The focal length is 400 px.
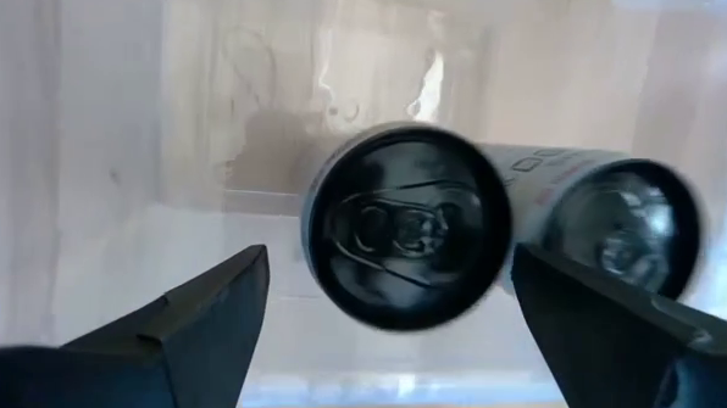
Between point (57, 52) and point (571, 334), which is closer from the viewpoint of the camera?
point (571, 334)

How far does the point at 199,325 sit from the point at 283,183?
186mm

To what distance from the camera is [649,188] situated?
111mm

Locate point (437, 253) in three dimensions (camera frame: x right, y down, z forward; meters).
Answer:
(0.019, 0.013, 0.106)

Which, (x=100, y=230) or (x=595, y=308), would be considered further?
(x=100, y=230)

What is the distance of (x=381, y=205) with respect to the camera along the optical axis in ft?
0.337

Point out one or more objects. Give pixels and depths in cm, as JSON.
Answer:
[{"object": "dark can", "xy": [406, 227], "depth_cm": 10.3}]

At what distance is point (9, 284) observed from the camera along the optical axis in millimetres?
228

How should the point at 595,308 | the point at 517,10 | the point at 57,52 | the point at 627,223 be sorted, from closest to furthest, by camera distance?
the point at 595,308 → the point at 627,223 → the point at 57,52 → the point at 517,10

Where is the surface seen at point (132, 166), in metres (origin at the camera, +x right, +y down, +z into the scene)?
(-0.137, -0.022, 0.231)

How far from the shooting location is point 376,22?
0.245 metres

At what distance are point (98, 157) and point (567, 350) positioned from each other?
0.821 feet

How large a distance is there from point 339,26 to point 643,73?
0.722ft

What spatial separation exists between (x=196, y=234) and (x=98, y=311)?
0.077 meters

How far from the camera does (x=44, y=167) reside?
0.222 metres

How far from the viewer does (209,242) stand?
0.808ft

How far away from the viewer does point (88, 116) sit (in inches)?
8.75

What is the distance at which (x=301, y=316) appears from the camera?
26.5 cm
